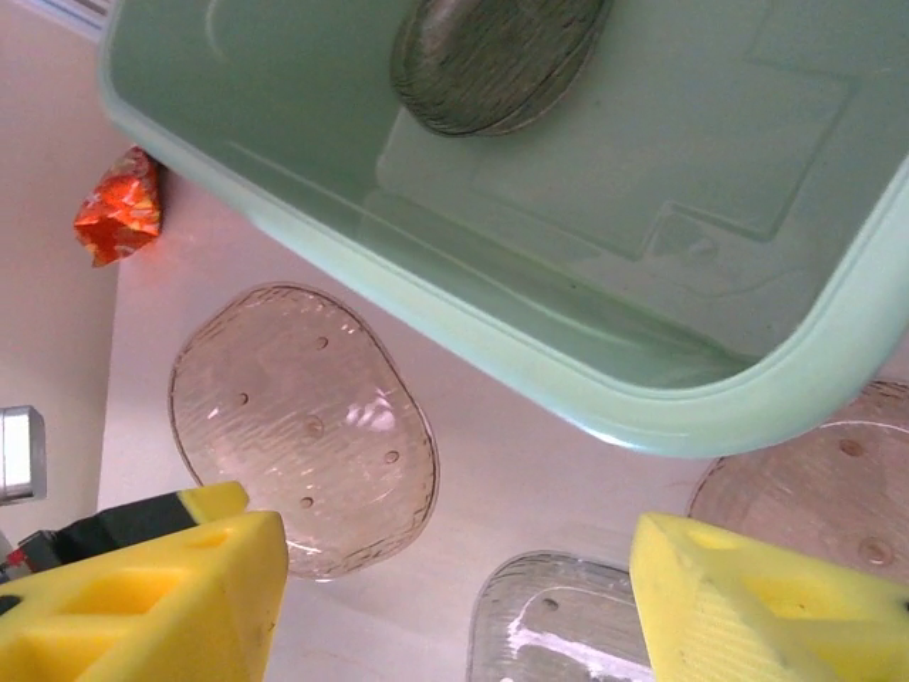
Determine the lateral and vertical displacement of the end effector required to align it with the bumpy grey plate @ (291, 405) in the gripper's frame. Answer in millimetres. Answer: Left: 137 millimetres, down: 183 millimetres
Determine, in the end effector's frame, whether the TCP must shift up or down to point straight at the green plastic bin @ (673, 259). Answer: Down
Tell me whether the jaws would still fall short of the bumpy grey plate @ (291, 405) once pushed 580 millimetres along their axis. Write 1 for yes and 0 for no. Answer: 0
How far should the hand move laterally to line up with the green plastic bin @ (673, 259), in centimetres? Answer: Right: 11.6 centimetres
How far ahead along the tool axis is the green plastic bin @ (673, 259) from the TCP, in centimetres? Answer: About 22.1 centimetres
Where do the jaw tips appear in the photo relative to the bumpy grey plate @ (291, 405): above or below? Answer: Below
